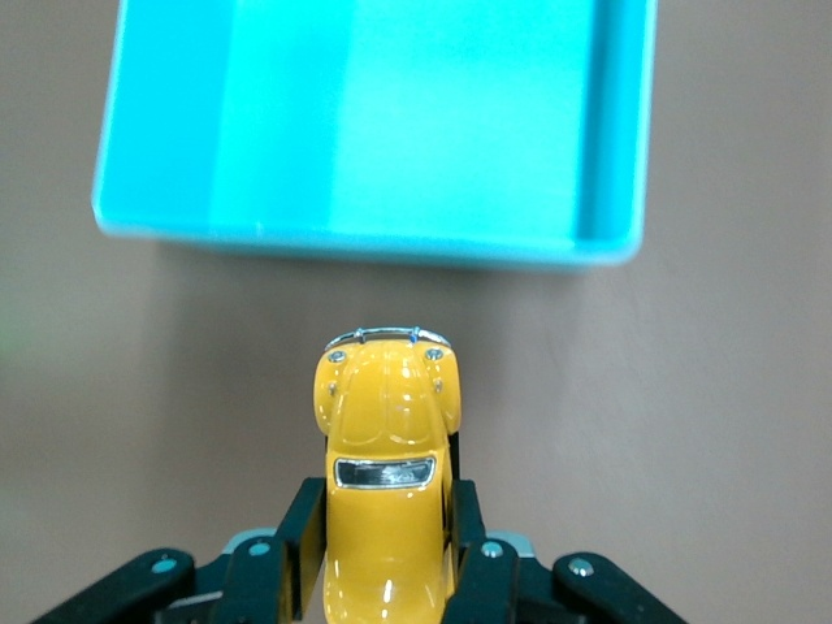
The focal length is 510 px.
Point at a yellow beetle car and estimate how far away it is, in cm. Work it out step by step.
Location: (388, 410)
Edge pixels: (326, 475), (453, 475)
Span in the image = 453 - 326 = 127 px
Physical span ≈ 3.9 cm
Distance from the camera = focal length × physical span / span in the image = 510 × 3.9 / 127 = 15.7 cm
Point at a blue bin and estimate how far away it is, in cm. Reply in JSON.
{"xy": [417, 130], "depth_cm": 37.7}
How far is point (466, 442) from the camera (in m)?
0.358
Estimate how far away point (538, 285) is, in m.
0.355
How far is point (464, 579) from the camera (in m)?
0.103
